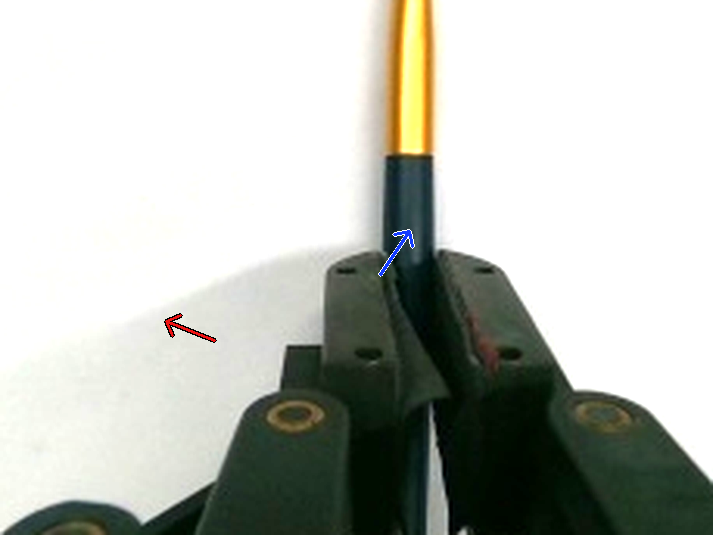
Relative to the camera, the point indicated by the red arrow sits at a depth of 10.7 centimeters.
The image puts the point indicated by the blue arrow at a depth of 10.2 centimeters.
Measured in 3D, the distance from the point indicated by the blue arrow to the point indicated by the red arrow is 4.1 centimeters.
